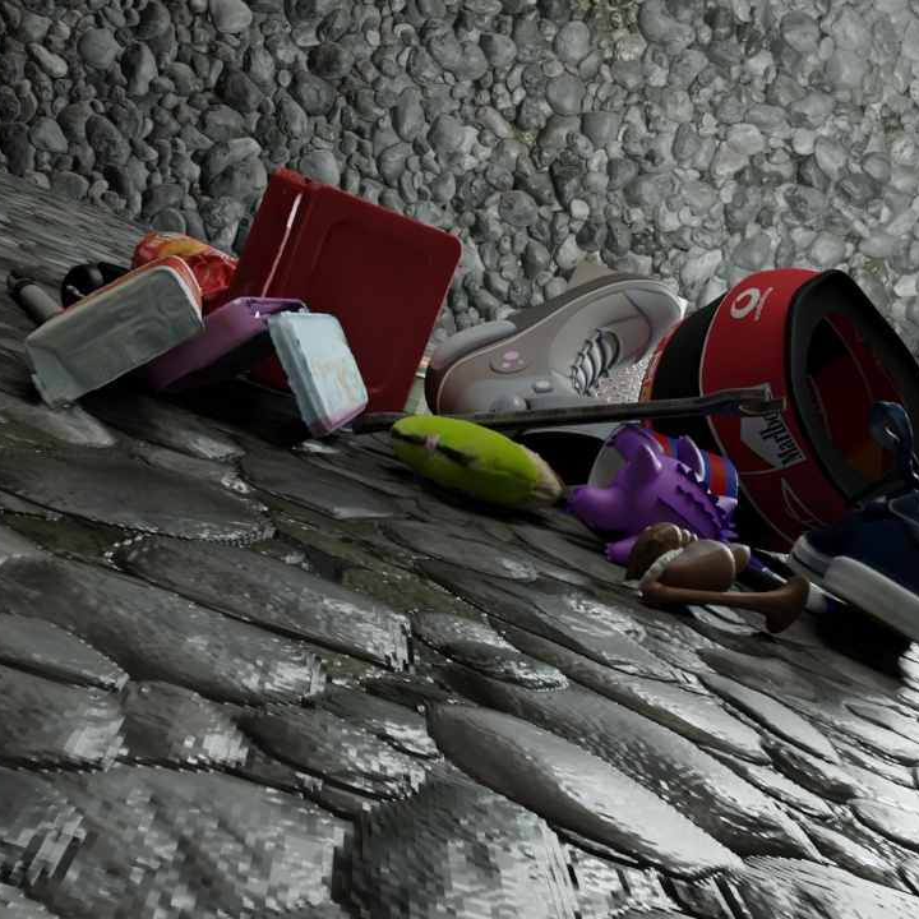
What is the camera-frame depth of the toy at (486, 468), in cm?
71.7
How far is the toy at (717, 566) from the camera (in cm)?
63.1
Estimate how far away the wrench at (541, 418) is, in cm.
73.8
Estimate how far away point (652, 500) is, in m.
0.68
